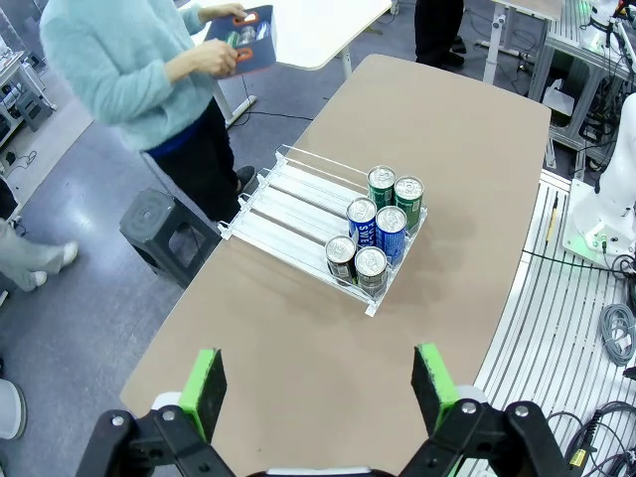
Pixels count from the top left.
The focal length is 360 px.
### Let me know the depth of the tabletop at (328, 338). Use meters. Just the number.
0.64

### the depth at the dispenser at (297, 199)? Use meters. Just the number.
0.80

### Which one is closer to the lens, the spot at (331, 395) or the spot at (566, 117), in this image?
spot at (331, 395)

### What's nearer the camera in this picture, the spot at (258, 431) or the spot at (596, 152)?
spot at (258, 431)

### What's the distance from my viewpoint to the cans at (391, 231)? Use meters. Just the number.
0.57

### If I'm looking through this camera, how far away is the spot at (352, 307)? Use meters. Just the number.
0.66

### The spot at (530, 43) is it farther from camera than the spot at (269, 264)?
Yes.

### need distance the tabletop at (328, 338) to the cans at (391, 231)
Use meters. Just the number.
0.23

